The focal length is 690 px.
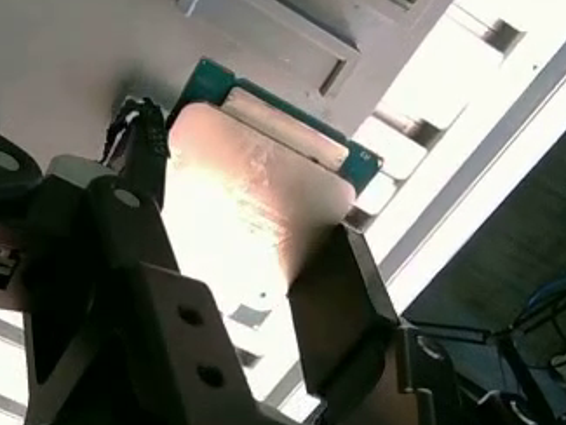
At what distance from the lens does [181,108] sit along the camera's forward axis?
14.3cm

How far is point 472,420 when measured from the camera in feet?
0.342

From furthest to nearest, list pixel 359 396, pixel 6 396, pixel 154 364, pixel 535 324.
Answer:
1. pixel 535 324
2. pixel 6 396
3. pixel 359 396
4. pixel 154 364

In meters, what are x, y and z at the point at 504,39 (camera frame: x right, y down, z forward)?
(0.072, -0.057, 0.242)

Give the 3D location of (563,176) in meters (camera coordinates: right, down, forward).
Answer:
(0.459, -0.057, 1.210)

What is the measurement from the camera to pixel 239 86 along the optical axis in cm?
14.5

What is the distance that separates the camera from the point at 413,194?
26.5 centimetres

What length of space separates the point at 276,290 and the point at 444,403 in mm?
65

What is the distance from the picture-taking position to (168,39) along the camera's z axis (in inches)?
8.82

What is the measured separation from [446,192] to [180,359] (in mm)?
201

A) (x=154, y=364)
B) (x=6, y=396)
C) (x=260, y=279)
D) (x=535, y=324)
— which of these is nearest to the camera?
(x=154, y=364)

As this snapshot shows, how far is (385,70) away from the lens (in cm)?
23.4

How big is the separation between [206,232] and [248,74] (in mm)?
80

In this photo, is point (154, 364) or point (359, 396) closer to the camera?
point (154, 364)

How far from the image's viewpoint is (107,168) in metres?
0.126

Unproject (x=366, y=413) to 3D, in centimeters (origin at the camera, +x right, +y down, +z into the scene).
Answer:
(1.4, 3.4, 11.6)

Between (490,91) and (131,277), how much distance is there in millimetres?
189

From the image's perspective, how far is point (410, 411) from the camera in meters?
0.103

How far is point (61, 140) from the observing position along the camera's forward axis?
0.237m

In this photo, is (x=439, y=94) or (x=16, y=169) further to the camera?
(x=439, y=94)

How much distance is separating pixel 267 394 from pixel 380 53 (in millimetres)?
157

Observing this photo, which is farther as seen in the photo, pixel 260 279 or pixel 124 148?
pixel 260 279
